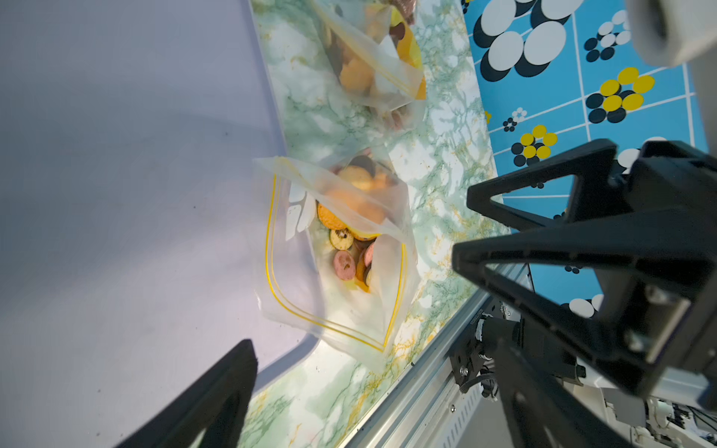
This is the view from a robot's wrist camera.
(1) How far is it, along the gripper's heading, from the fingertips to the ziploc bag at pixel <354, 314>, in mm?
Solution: 142 mm or so.
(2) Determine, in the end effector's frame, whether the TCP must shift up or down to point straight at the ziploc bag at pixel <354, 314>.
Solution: You'd move down.
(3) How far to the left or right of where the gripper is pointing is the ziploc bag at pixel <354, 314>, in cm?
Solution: Around 1.7 cm left.
